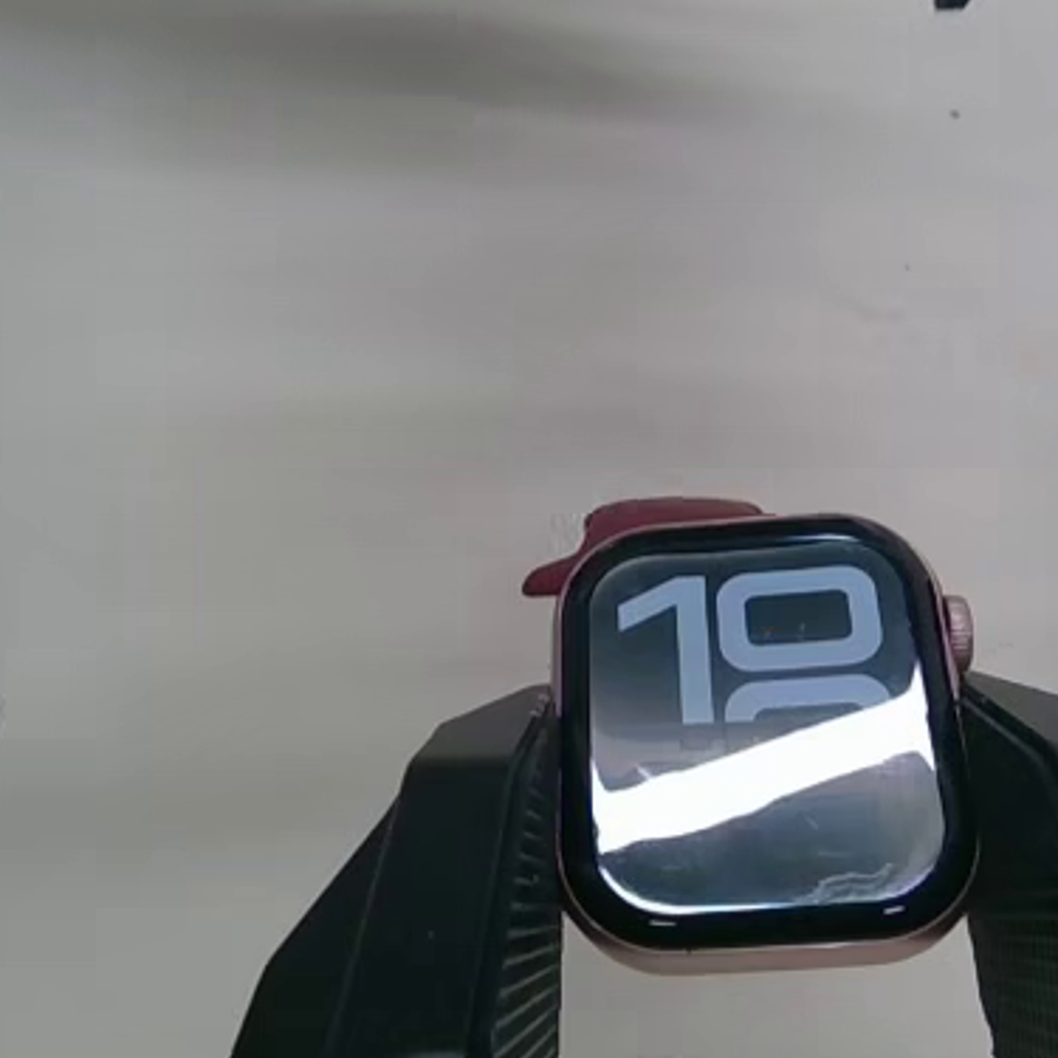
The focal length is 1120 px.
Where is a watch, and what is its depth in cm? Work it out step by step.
Location: (765, 774)
Edges: (559, 736), (959, 731)
Size in pixels = √((959 - 559)² + (736 - 731)²) = 400 px
Physical size ≈ 3.3 cm
Depth = focal length · physical size / size in pixels = 1120 · 3.3 / 400 = 9.2 cm
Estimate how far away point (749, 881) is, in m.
0.082
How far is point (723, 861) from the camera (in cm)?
8.4
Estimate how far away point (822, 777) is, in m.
0.088
